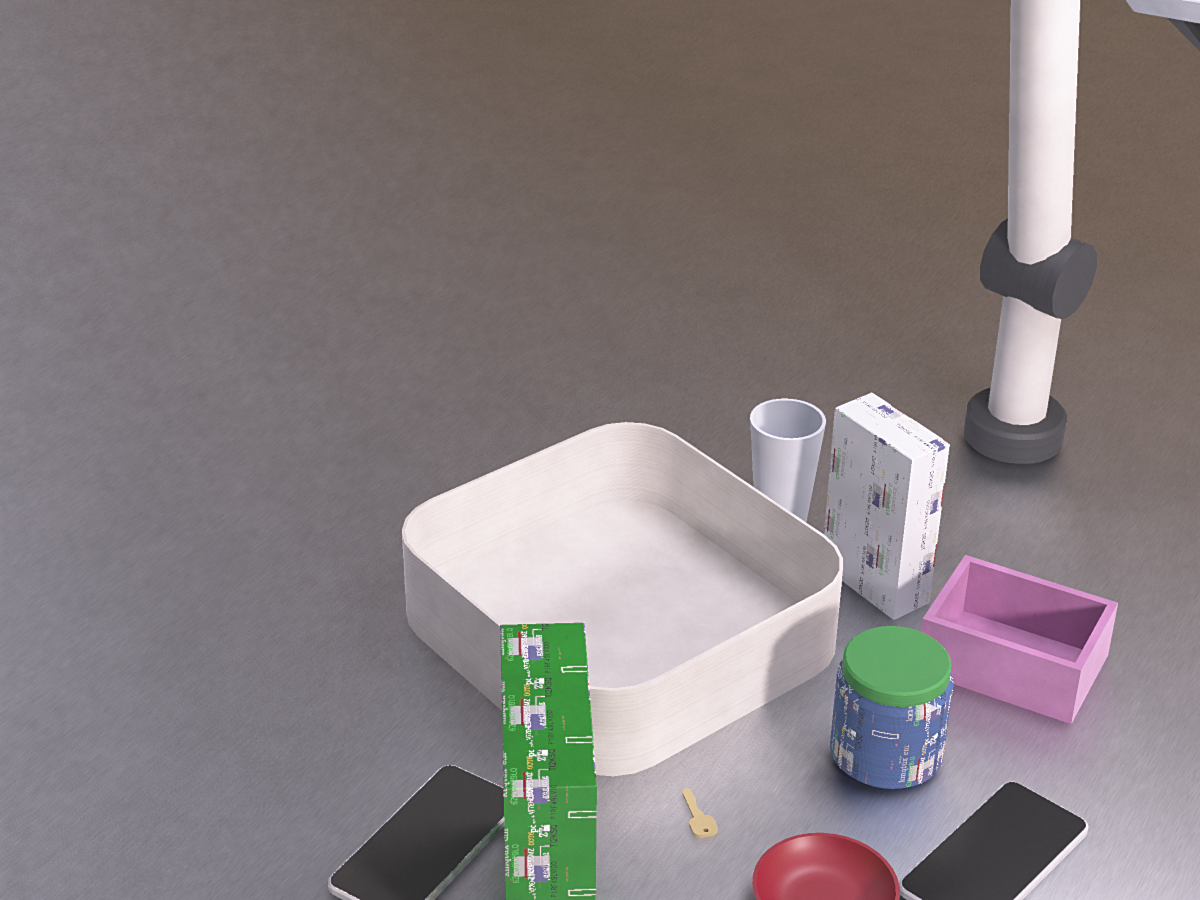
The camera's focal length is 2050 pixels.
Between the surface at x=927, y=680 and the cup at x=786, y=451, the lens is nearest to the surface at x=927, y=680.
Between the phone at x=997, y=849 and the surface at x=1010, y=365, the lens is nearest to the phone at x=997, y=849.
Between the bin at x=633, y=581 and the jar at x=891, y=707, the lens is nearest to the jar.
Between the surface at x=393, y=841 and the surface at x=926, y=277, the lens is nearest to the surface at x=393, y=841.
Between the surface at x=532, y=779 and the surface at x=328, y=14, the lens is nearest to the surface at x=532, y=779.
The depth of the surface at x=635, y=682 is 1.70 m.
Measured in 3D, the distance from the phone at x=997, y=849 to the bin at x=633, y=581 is 0.42 m.
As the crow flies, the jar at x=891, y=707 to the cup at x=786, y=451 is 0.33 m.
